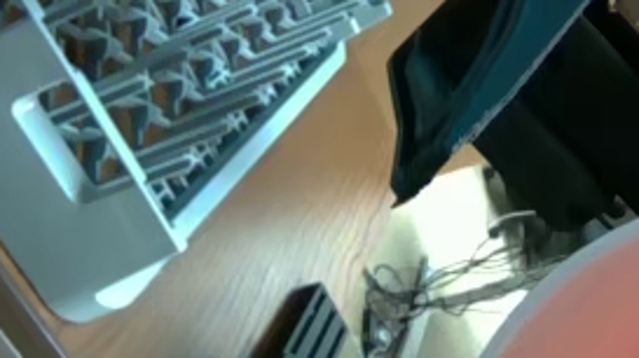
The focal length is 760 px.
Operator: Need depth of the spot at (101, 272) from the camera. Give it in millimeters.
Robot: 451
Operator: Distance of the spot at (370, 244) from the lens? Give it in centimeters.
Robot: 85.6
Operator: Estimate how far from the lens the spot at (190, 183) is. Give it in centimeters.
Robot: 54.9
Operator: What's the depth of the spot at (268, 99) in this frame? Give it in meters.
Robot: 0.642
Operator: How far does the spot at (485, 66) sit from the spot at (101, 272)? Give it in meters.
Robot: 0.350
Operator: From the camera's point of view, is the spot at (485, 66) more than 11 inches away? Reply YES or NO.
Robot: NO.
